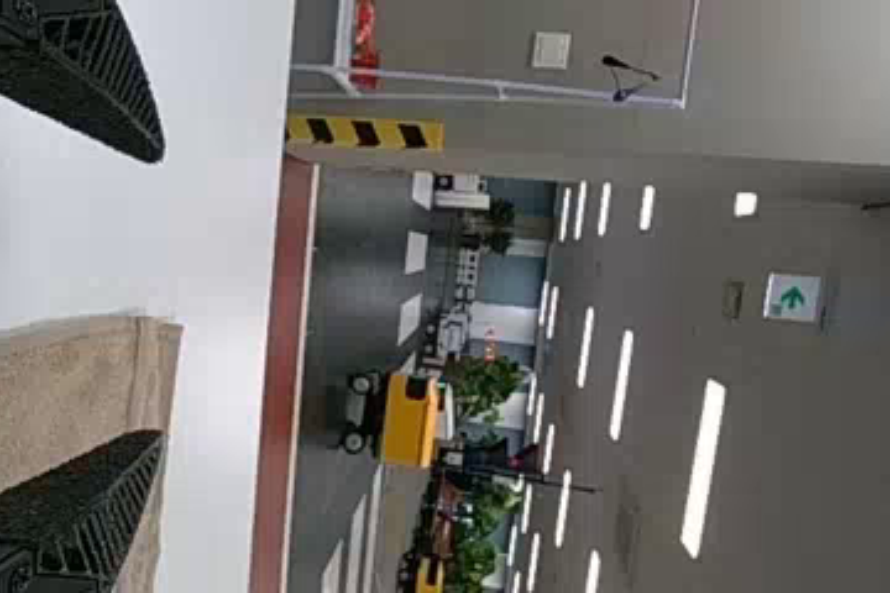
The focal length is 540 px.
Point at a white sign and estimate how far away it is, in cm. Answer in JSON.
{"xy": [792, 292], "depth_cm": 263.2}
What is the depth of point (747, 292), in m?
3.43
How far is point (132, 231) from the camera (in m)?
0.34
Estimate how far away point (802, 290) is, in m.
2.62
